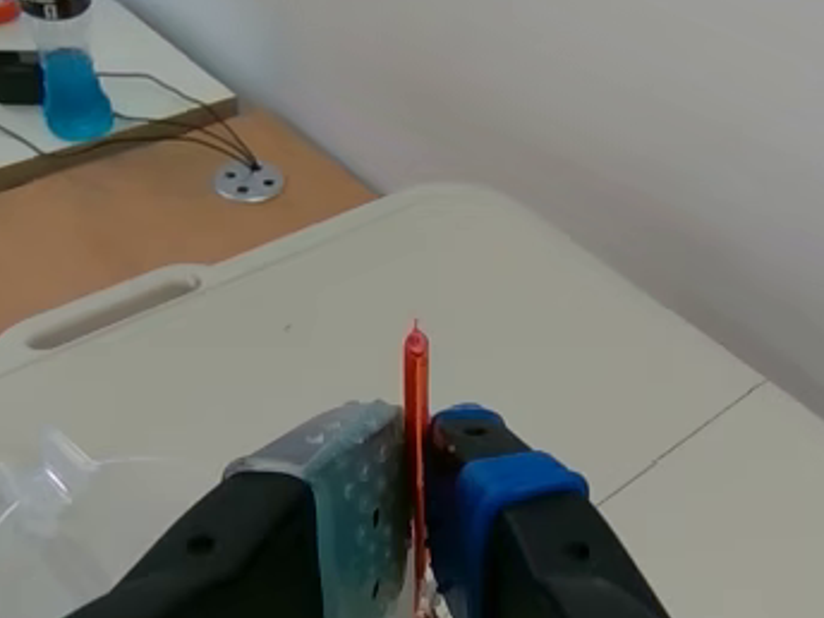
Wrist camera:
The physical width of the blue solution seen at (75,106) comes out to 5.9 centimetres.
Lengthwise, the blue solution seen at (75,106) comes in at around 9.4 centimetres.
